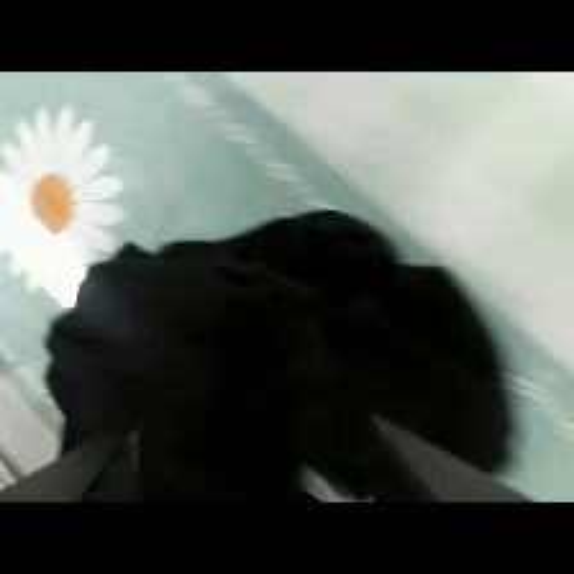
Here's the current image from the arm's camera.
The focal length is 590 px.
farther from viewpoint the surface at x=73, y=137 vs the surface at x=506, y=295: The surface at x=73, y=137.
sensor-to-surface at x=511, y=252 distance: 27.2 centimetres.
Distance (the surface at x=37, y=119, the surface at x=73, y=137): 3.4 centimetres.
more remote of the surface at x=508, y=155 and the surface at x=37, y=119: The surface at x=37, y=119.
